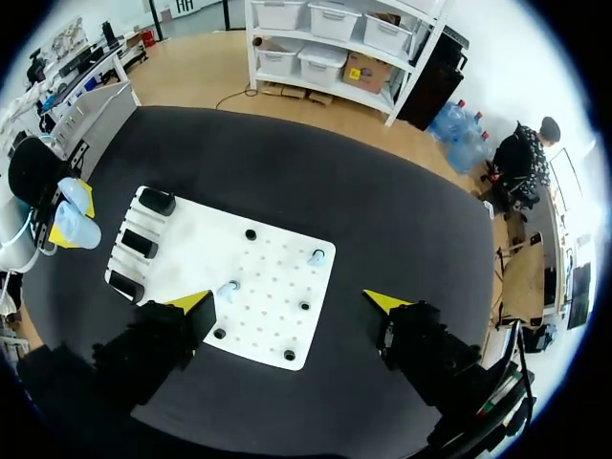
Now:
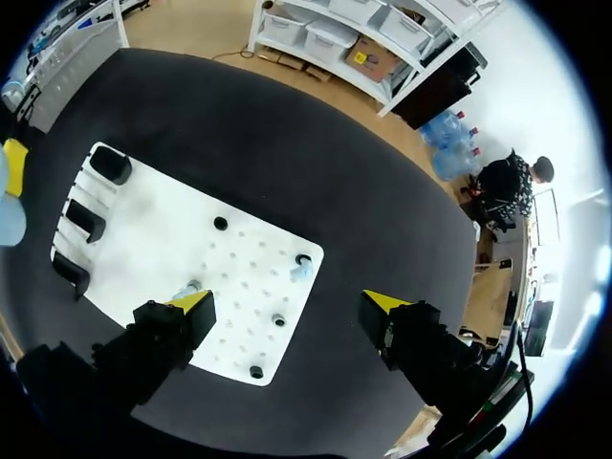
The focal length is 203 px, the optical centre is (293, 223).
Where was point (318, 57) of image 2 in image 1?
[316, 82]
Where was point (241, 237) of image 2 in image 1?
[267, 243]
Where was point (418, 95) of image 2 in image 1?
[417, 95]
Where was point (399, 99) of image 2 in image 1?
[400, 105]
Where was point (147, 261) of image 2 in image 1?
[194, 270]
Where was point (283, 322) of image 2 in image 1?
[309, 308]
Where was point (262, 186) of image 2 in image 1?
[279, 204]
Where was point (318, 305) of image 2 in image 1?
[338, 292]
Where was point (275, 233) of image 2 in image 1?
[295, 237]
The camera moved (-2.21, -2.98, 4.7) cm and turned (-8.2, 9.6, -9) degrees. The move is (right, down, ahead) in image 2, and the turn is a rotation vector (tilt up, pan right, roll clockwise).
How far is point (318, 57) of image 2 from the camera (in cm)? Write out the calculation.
Match in image 1: (316, 82)
Lens distortion: too large to triangulate
Depth ≈ 104.0 cm
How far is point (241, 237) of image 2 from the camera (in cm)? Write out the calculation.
Match in image 1: (267, 243)
Lens distortion: small
Corrected for the turn = (267, 243) rotated by (8.2, -9.6, 9) degrees = (231, 207)
Disparity in y = 207 − 237 = -30 px
Pixels from centre = 207 − 223 = -16 px
Depth = (focal length × move down − pixels from centre × move ahead) / disparity = (203 × (-2.98) − (-16) × 4.7) / (-30) = (-604.94 − (-75.2)) / (-30) = -529.74 / (-30) = 17.7 cm
